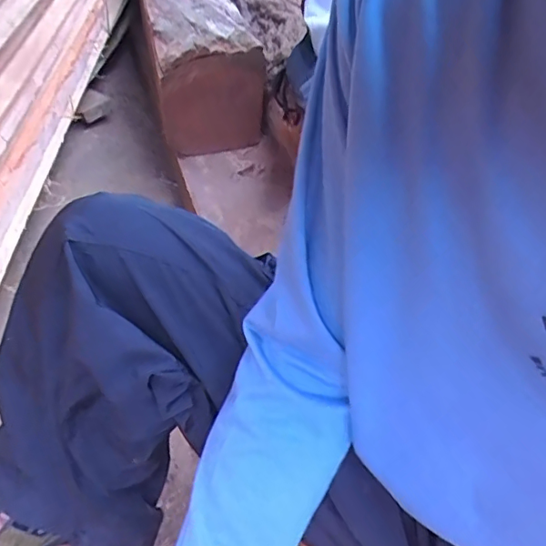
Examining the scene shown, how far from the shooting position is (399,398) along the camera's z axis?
32.9 centimetres

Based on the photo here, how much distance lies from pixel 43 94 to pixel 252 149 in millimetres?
398

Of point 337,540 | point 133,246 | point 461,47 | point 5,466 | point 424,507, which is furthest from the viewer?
point 5,466

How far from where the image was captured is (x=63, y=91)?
3.211 feet

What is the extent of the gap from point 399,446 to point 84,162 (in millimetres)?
986

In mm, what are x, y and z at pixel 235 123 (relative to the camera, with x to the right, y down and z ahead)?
(-74, -293, 1030)

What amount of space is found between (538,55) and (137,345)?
0.298 meters

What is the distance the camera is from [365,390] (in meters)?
0.343

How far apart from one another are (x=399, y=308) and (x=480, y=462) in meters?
0.105

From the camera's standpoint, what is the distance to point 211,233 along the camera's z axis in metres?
0.436

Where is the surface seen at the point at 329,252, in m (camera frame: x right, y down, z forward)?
(0.033, -0.012, 0.305)

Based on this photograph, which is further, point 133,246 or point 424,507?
point 133,246

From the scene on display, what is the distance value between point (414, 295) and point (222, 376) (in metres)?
0.198

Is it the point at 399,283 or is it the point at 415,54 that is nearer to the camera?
the point at 415,54

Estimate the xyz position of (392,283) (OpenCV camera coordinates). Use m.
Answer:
(0.066, 0.006, 0.290)

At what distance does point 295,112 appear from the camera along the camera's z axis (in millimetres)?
829

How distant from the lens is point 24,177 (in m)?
0.849

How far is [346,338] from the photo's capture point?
12.79 inches

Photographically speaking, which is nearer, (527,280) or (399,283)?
(527,280)

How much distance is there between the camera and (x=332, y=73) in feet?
0.872

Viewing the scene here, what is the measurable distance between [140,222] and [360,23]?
24.1cm

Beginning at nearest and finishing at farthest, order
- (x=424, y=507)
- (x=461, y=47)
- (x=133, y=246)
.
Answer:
(x=461, y=47) < (x=424, y=507) < (x=133, y=246)

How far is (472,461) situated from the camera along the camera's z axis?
0.312 metres
